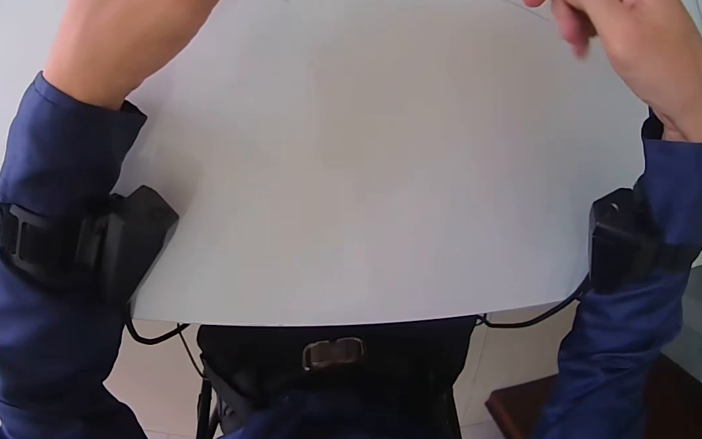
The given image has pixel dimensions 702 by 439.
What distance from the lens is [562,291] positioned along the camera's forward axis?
0.286 metres

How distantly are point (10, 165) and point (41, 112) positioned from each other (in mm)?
35

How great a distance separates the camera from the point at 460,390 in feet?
4.097

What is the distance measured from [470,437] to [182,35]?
139.6 cm

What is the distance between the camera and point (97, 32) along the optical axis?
11.4 centimetres

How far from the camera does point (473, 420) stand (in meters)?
1.236

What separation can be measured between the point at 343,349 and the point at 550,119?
293 millimetres

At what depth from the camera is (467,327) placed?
1.584 feet

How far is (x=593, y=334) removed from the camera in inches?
10.53

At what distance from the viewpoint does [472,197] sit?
0.245m

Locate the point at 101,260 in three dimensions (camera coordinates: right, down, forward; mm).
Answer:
(-127, 24, 181)

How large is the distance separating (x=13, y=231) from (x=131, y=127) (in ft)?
0.268

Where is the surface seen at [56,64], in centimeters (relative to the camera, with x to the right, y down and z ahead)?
(-11.5, -6.1, 12.1)

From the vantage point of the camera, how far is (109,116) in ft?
0.507

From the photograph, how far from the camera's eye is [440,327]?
47.1 cm

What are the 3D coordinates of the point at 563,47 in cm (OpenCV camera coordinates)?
(13.8, -9.9, 21.1)
